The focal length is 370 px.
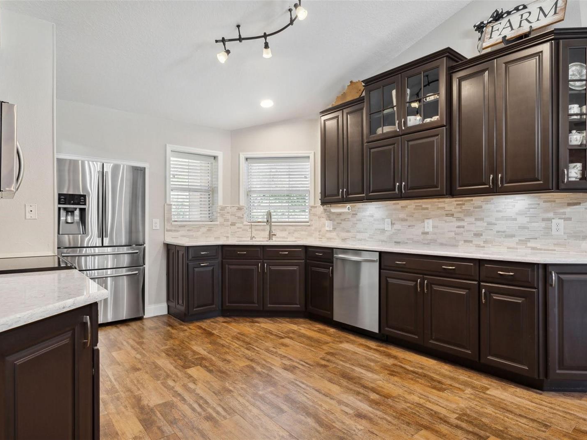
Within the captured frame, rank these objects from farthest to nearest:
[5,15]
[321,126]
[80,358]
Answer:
[321,126] > [5,15] > [80,358]

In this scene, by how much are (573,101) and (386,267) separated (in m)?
1.90

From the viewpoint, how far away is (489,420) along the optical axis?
6.79 feet

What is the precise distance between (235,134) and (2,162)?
3.83m

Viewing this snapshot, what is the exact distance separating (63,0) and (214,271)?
2.88m

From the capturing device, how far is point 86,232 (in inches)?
156

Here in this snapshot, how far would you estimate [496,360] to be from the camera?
262 cm

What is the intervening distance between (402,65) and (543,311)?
8.47 feet

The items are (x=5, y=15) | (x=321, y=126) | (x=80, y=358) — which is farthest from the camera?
(x=321, y=126)

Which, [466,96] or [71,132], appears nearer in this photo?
[466,96]

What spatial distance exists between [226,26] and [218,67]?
66 cm

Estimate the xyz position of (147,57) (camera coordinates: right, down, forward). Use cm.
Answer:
(-129, -143, 328)

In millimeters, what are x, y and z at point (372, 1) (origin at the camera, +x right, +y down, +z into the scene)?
(654, -1812, 3024)

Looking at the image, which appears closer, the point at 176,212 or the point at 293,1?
the point at 293,1

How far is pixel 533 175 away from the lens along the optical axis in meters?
2.65

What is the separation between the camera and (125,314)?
165 inches

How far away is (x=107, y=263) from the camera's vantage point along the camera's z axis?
4091mm

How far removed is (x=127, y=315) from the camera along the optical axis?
4.22 metres

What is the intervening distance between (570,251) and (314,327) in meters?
2.44

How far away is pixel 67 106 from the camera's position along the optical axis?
3971 mm

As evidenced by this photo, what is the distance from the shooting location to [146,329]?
3934 millimetres

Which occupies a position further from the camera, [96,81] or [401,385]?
[96,81]

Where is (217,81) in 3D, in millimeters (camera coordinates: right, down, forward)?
(-789, -1435, 3827)
